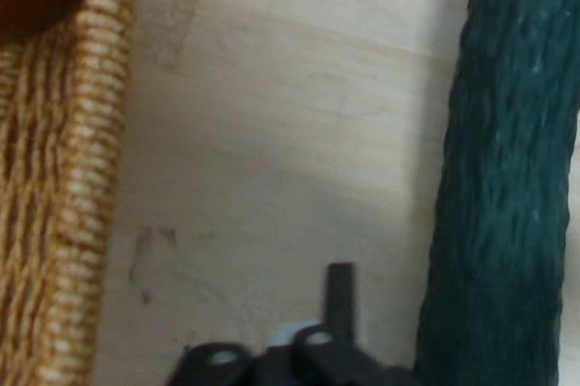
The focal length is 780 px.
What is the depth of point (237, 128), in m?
0.231
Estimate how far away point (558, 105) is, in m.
0.207
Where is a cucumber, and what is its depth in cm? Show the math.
Position in the image: (515, 155)
Endpoints: (444, 141), (571, 157)
Size in the image = sqrt((571 - 444)**2 + (157 - 141)**2) = 128 px
Real size ~ 3.4 cm
Depth = focal length * real size / size in the image = 780 * 3.4 / 128 = 20.7 cm
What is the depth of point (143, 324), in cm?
22.4
